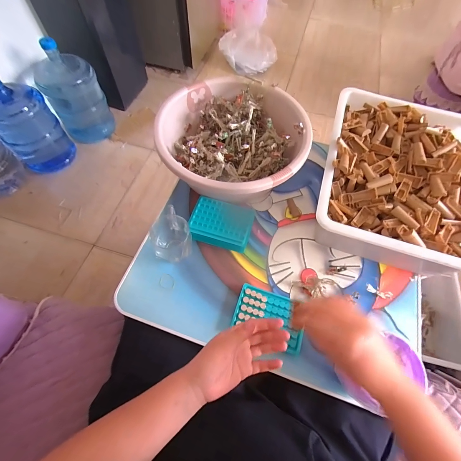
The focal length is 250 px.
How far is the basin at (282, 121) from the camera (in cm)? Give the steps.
Edge pixels: (154, 140), (312, 140)
Real span ~ 37.1 cm
Span in the image = 312 - 154 = 158 px
Depth = focal length * real span / span in the image = 250 * 37.1 / 158 = 58.7 cm
